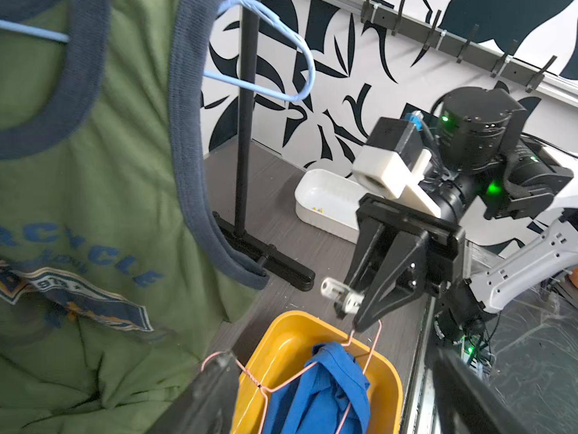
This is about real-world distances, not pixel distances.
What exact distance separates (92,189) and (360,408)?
1.459 ft

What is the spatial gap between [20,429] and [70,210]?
0.31 m

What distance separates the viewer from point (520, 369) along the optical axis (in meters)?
0.58

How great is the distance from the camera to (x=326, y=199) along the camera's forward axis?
84.6 cm

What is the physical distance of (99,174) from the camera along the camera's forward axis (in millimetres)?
220

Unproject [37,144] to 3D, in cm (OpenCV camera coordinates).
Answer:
(-15.4, -4.3, 20.3)

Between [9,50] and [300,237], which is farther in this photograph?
[300,237]

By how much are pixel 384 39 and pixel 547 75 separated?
34.2 centimetres

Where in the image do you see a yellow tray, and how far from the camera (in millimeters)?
[284,341], 562 millimeters

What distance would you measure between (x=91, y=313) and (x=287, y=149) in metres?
0.72

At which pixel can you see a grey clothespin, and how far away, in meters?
[339, 294], 0.229 meters

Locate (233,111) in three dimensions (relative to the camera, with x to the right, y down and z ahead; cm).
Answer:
(-16.6, -31.5, 93.7)

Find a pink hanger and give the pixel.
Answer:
(265,410)

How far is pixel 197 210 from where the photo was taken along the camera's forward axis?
24.9 cm

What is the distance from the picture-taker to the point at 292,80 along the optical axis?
81.6 centimetres

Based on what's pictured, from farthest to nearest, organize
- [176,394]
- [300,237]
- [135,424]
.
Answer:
[300,237] > [176,394] > [135,424]

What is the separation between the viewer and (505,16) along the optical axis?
0.49 meters

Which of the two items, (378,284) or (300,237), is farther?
(300,237)

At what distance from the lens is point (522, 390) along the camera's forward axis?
21.66 inches

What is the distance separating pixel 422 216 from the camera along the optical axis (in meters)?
0.23
